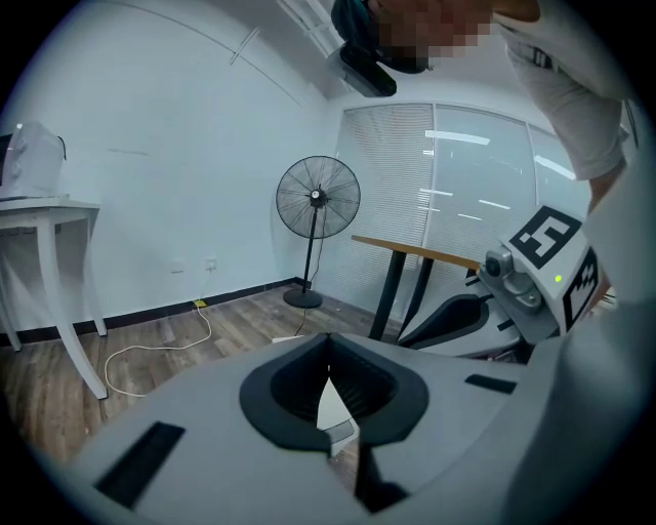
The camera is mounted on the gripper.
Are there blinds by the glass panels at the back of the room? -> Yes, there are blinds by the glass panels.
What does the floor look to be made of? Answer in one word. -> Wood
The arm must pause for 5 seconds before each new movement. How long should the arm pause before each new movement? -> 5 seconds
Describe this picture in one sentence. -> A wide fisheye view of a room with a black fan on a stand, tables, a massage-type table with a padded face opening in front, and a person leaning in at the right beside a device with black-and-white markers.
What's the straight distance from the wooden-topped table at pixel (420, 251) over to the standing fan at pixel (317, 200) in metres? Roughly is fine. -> 1.2m
